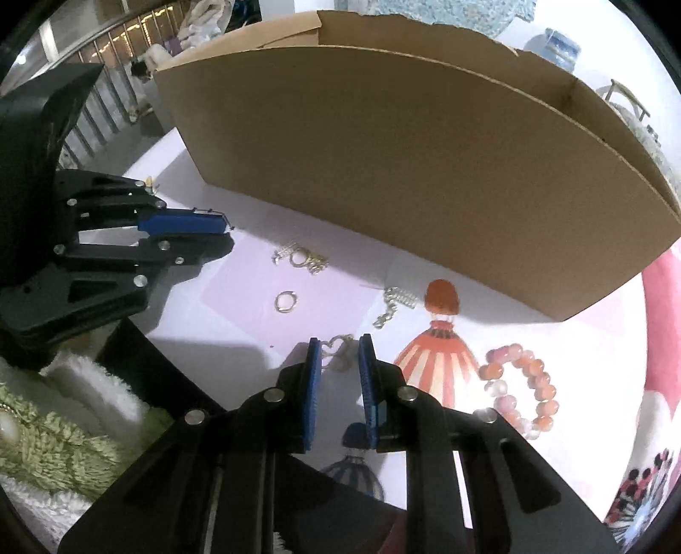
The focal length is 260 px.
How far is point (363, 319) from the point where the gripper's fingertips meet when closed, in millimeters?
24

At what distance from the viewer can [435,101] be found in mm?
66

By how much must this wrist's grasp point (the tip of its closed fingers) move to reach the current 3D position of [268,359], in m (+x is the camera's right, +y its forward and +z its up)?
(-0.038, 0.004, -0.005)

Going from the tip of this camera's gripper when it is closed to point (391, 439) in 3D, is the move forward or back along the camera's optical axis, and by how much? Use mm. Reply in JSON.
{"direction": "back", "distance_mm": 62}

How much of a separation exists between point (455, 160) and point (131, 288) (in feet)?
0.471

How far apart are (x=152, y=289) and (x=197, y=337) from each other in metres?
0.048

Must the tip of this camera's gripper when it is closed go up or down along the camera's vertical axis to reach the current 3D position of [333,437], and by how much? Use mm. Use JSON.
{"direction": "down", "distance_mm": 40}

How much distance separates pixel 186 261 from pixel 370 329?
4.29 inches

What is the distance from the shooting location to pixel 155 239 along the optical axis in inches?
4.58

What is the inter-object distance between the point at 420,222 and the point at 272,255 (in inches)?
3.55

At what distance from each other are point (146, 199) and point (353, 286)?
0.466ft

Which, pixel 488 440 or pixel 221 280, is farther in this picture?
pixel 221 280

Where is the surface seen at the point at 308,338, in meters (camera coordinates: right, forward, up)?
(-0.015, 0.136, -0.030)

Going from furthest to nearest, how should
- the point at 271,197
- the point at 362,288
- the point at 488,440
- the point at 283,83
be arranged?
the point at 271,197 → the point at 362,288 → the point at 283,83 → the point at 488,440

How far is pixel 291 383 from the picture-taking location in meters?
0.083

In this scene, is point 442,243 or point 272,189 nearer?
point 442,243

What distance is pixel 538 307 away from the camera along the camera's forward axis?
0.129 metres

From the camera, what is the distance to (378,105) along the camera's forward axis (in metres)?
0.078

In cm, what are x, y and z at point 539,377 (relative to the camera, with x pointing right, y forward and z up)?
(11.7, 11.1, -5.5)

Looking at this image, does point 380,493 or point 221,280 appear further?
point 221,280

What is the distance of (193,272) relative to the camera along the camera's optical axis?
0.158 meters

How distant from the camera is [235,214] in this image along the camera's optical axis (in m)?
0.177

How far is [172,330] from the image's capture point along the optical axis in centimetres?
14.1

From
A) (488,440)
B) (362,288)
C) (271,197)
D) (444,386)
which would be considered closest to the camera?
(488,440)

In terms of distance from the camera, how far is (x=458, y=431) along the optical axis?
0.214ft

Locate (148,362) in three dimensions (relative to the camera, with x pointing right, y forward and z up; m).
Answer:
(-0.123, 0.132, -0.052)

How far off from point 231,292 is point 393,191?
108 millimetres
